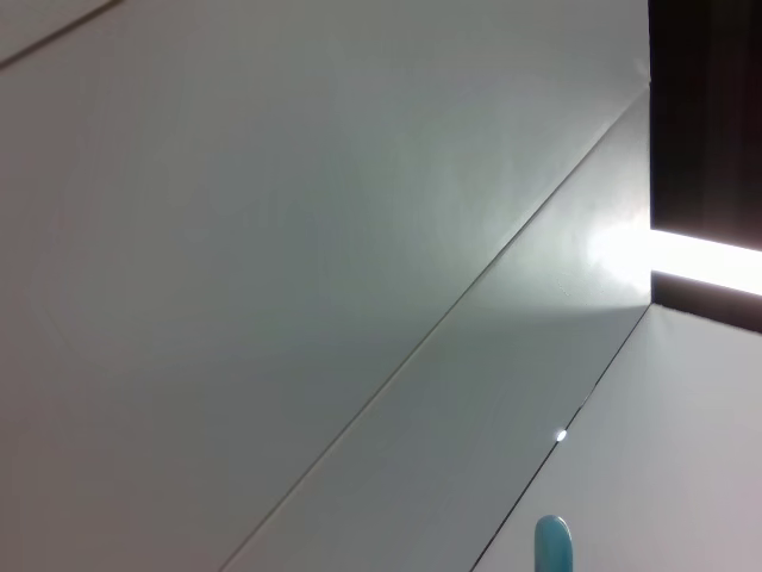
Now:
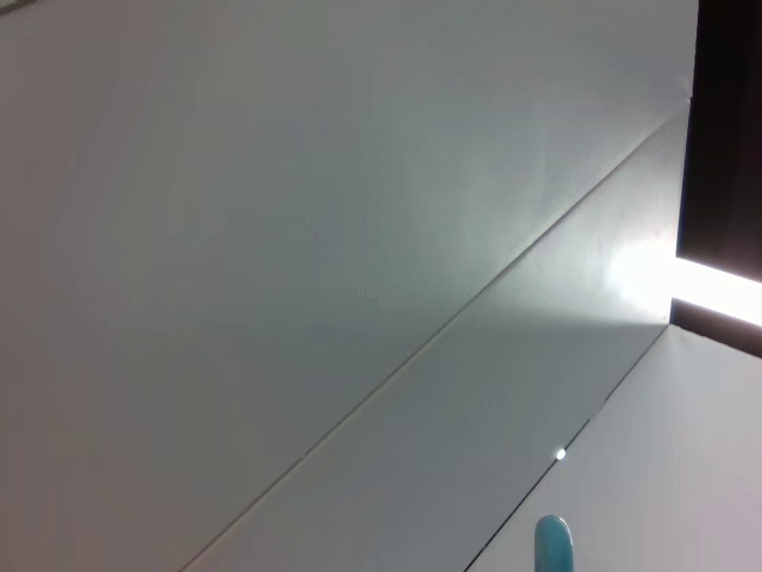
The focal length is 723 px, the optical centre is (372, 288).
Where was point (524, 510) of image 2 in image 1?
[527, 500]
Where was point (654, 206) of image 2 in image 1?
[623, 193]
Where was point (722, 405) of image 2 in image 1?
[709, 378]
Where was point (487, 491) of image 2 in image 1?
[489, 485]
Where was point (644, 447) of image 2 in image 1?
[638, 427]
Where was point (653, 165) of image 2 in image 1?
[618, 152]
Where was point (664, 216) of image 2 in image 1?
[635, 201]
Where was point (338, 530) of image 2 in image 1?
[348, 540]
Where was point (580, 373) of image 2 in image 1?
[569, 361]
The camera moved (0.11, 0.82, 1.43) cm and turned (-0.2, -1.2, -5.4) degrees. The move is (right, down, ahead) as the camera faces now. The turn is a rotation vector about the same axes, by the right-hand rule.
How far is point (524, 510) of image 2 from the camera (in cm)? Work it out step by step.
Same point in image 1: (527, 500)
Lens distortion: small
Without the rotation = (527, 500) rotated by (0.2, 1.2, 5.4) degrees = (522, 513)
Parallax in y = 513 - 510 = 3 px, too small to triangulate
Depth by eye: about 102.9 cm
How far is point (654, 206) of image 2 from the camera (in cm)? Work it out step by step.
Same point in image 1: (623, 193)
Lens distortion: small
Without the rotation = (623, 193) rotated by (0.2, 1.2, 5.4) degrees = (648, 215)
Parallax in y = 215 - 206 = 9 px, too small to triangulate
Depth by eye: about 107.6 cm
